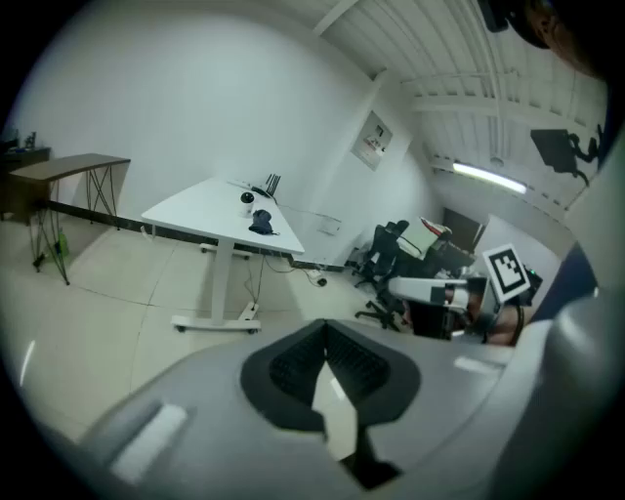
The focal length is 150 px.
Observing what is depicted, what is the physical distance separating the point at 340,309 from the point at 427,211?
3.281 meters

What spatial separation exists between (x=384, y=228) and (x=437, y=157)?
7.292 ft

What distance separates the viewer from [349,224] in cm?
196.3

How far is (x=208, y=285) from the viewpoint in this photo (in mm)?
1013

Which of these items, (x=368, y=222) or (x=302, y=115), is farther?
(x=368, y=222)

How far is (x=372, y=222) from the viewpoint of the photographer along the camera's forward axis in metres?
2.175

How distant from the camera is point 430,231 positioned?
0.949 metres

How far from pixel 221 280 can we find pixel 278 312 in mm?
690

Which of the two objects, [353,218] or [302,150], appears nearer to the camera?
[302,150]

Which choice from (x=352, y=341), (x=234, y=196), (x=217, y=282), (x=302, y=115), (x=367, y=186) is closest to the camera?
(x=352, y=341)

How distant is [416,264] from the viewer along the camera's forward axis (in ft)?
3.784

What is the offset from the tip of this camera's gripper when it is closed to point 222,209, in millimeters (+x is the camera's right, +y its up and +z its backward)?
(-443, 230, -477)

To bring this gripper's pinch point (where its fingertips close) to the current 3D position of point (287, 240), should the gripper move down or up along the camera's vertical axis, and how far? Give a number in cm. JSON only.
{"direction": "up", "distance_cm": 8.6}

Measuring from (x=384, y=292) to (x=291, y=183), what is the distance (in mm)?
1524

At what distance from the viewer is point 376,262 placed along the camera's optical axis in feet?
6.708

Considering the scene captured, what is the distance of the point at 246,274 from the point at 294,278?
545 mm

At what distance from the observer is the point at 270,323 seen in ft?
3.345

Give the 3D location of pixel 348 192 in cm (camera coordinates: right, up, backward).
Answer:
(36.1, 67.2, -169.4)

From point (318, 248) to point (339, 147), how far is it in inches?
49.46

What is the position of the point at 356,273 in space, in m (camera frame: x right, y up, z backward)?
(0.669, -0.443, -2.477)

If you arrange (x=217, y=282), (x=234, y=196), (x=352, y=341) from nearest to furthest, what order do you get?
(x=352, y=341), (x=217, y=282), (x=234, y=196)

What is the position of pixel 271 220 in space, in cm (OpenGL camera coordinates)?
(-24.9, 15.2, -76.5)

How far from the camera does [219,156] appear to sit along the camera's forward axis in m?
1.115

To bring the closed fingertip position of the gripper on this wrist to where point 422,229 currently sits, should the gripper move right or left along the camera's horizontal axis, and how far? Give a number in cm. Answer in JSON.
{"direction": "right", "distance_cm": 81.6}

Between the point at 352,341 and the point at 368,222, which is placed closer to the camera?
the point at 352,341

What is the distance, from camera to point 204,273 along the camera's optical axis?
108.3 cm

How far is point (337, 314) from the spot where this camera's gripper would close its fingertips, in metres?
1.485
